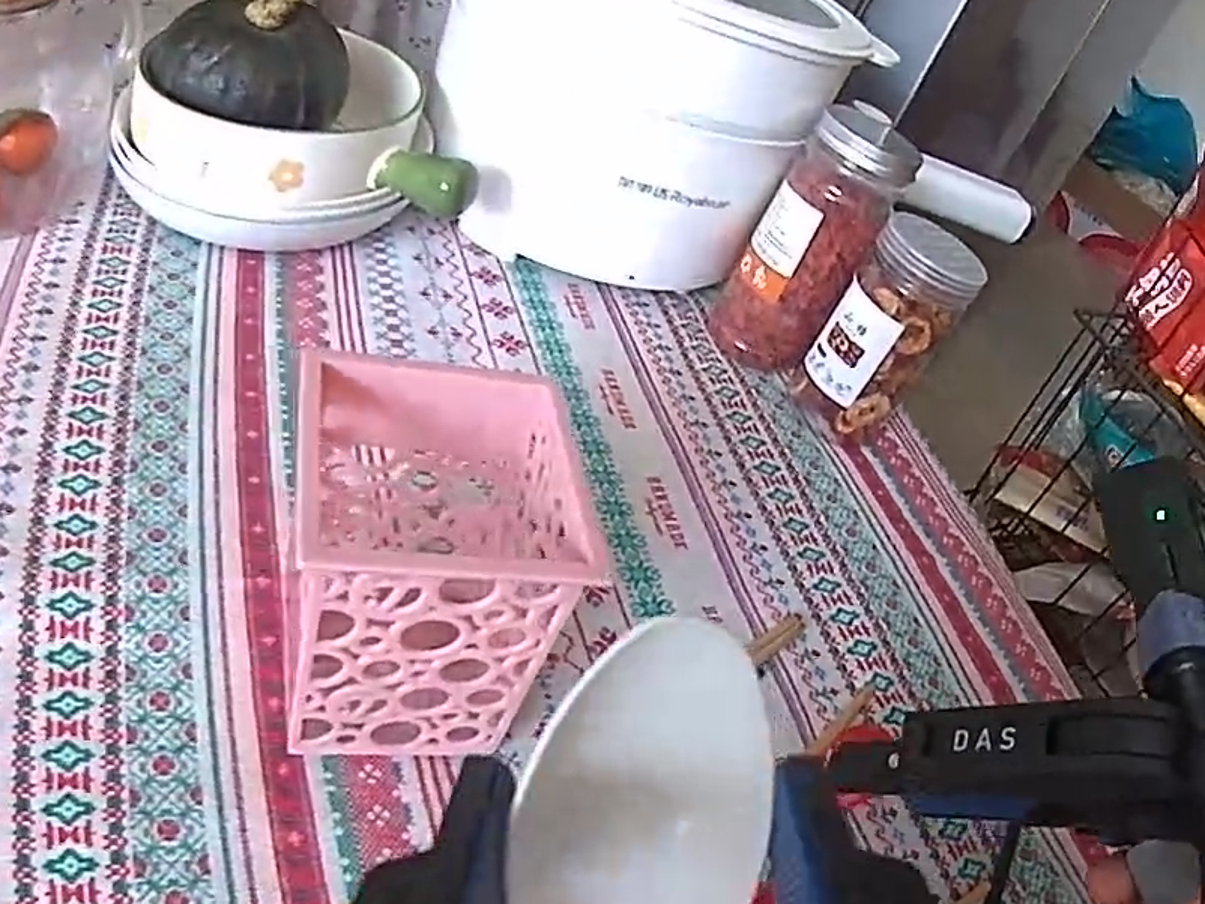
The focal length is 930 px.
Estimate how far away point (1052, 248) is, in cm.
213.8
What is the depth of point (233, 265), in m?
0.394
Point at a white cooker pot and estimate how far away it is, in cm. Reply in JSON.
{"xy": [633, 92], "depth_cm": 39.3}
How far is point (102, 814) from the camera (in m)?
0.223
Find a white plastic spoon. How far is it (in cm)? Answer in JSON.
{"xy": [624, 831], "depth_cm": 12.8}
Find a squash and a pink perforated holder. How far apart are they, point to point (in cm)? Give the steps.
Squash: at (266, 59), depth ≈ 34.7 cm
Pink perforated holder: at (474, 580), depth ≈ 21.9 cm
Offset in the image plane ≈ 26.0 cm
Depth offset = 34.7 - 21.9 = 12.8 cm
Distance = √(offset in the image plane² + depth offset²) = √(26.0² + 12.8²) = 29.0 cm
